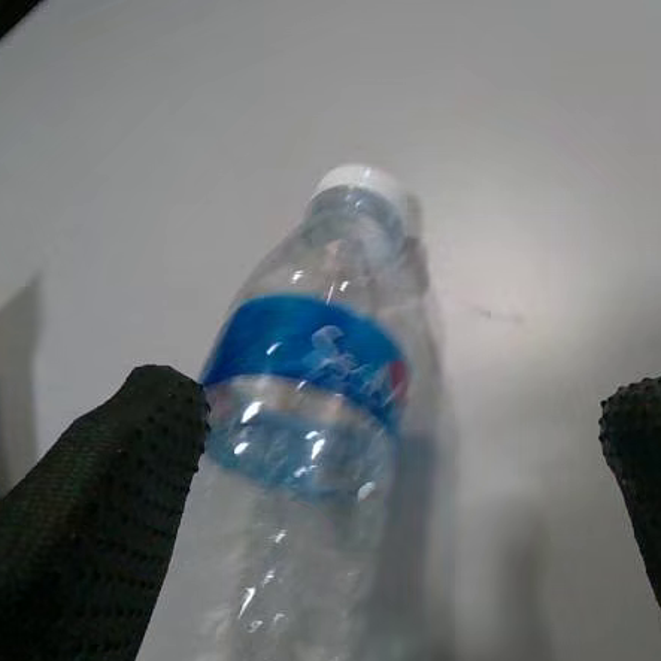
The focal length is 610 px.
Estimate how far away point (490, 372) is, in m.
0.17
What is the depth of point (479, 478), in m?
0.16
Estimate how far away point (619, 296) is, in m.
0.17
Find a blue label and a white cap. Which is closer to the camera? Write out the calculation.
Blue label: pixel (315, 342), depth ≈ 13.7 cm
White cap: pixel (375, 179), depth ≈ 18.2 cm
Comparison: 13.7 < 18.2
Answer: blue label
